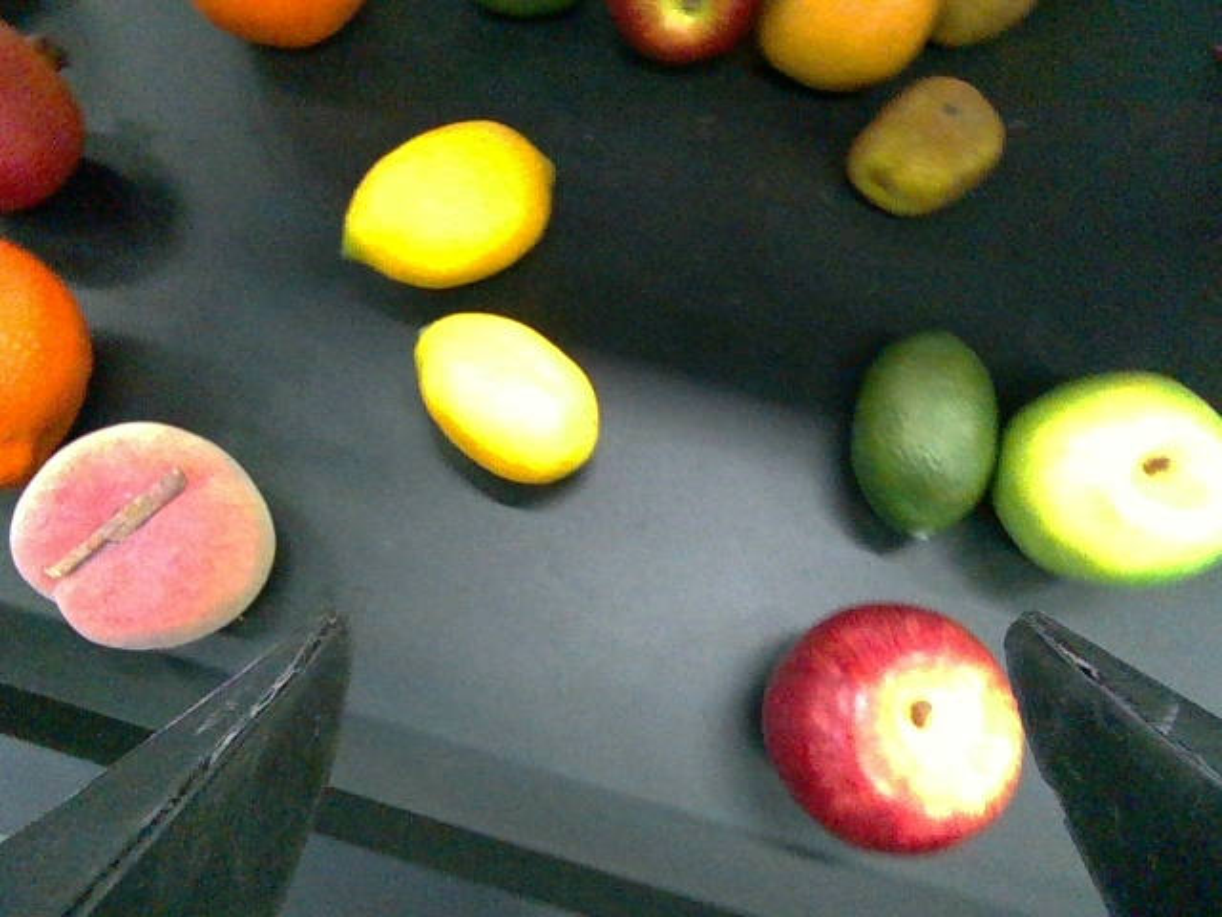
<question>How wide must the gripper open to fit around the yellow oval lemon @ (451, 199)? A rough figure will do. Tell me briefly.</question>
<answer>Around 3 inches, I'd say.</answer>
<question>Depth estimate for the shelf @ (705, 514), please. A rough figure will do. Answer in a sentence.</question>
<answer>The shelf @ (705, 514) sits about 13 inches away.</answer>
